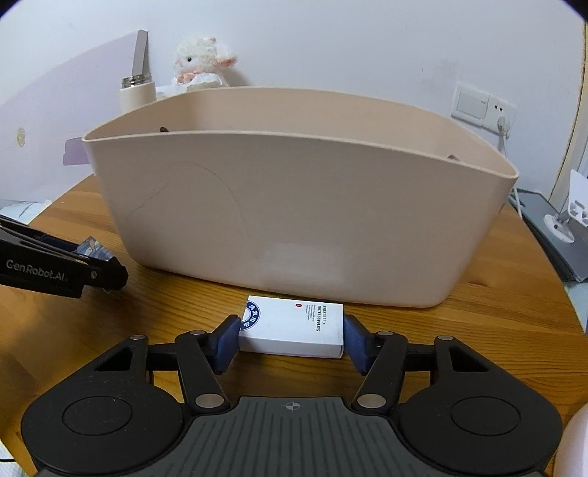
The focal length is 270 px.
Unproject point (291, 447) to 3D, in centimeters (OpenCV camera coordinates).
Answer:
(-0.1, 3.7, 4.3)

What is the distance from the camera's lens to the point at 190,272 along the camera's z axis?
0.185 m

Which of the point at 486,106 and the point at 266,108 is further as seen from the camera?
the point at 486,106

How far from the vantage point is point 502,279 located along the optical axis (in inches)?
8.54

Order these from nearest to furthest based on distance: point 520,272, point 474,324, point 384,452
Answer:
1. point 384,452
2. point 474,324
3. point 520,272

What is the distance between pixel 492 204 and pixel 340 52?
1.790ft

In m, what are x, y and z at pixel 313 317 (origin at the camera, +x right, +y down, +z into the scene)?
(0.010, 0.032, 0.143)

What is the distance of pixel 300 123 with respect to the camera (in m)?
0.282

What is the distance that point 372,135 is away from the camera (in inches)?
10.82

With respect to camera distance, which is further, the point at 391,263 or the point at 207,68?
the point at 207,68

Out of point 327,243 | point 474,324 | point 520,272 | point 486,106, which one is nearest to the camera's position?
point 327,243

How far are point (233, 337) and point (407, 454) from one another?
0.097m

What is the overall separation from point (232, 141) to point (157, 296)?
0.442 ft

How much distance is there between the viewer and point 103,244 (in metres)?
0.230

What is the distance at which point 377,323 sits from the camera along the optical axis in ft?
0.589

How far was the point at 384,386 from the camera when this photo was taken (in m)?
0.063

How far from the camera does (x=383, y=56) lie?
0.449 metres

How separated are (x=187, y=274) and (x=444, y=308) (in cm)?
19.8

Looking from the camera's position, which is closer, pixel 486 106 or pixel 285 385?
pixel 285 385

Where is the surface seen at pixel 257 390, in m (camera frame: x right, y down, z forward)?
(-0.021, 0.075, 0.140)

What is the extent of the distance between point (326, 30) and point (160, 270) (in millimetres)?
578

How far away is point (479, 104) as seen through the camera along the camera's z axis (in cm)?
44.8

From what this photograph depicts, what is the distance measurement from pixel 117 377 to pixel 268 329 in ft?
0.288
